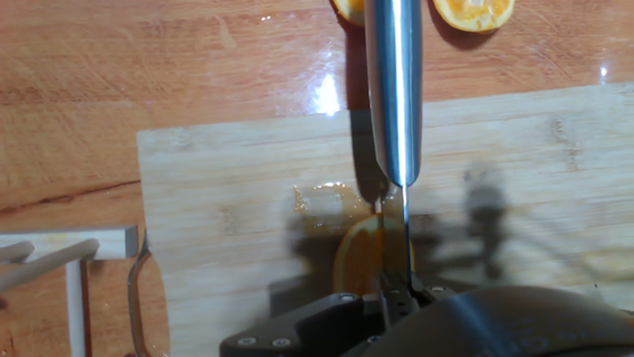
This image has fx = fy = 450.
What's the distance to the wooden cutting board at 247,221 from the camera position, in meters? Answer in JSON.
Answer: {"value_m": 0.293}
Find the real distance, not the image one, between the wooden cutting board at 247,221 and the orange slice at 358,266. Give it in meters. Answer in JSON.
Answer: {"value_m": 0.078}
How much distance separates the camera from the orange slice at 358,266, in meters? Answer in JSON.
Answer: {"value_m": 0.270}
